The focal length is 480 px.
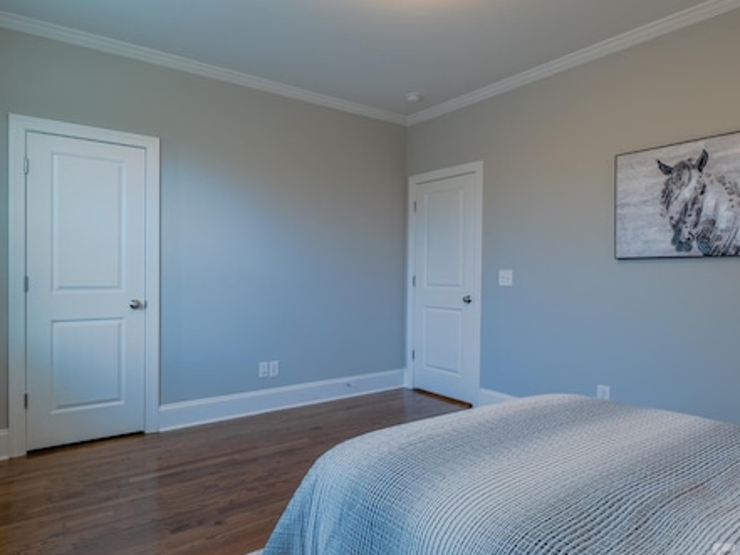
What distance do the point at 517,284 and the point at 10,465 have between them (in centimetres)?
358

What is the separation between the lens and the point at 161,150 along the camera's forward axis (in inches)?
132

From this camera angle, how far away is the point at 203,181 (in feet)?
11.6

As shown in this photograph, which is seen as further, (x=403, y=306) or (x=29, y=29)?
(x=403, y=306)

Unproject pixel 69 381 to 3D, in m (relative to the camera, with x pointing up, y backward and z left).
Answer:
(-0.67, -3.00, 1.94)

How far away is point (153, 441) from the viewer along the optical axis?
3.13 metres

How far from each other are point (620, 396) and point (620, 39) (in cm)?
229

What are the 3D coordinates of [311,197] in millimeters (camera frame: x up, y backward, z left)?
(690, -4112, 514)

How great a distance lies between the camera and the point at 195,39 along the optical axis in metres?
3.09

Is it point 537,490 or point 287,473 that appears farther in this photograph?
point 287,473

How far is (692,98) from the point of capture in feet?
9.51

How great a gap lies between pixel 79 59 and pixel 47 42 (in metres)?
0.18

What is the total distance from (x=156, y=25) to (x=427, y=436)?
2.92 m

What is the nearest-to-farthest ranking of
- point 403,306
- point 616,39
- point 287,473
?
1. point 287,473
2. point 616,39
3. point 403,306

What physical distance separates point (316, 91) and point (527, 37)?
5.56 feet

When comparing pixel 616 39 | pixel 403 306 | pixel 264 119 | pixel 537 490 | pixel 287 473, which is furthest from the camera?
pixel 403 306

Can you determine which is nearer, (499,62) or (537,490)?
(537,490)

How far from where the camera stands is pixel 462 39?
10.3 feet

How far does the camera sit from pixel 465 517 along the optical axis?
984 mm

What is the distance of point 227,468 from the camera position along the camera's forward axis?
2.72m

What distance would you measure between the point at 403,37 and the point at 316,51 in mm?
605

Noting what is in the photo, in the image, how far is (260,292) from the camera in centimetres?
382

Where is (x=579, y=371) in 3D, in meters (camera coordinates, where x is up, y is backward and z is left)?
(-0.66, -3.40, -1.45)
